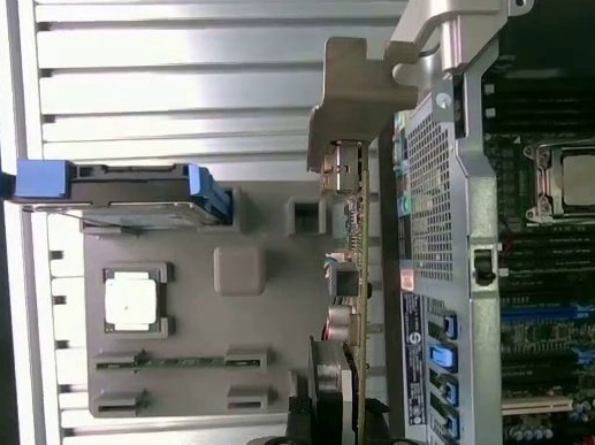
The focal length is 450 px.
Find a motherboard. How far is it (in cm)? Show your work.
Position in the image: (585, 153)
Edge pixels: (582, 79), (582, 421)
Apparent size = 421 - 79 = 342 px
Actual size: about 30.4 cm
Distance from the camera = focal length * actual size / apparent size = 450 * 30.4 / 342 = 40.0 cm
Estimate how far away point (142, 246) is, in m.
0.396
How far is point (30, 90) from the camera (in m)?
0.399
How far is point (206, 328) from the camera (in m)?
0.404
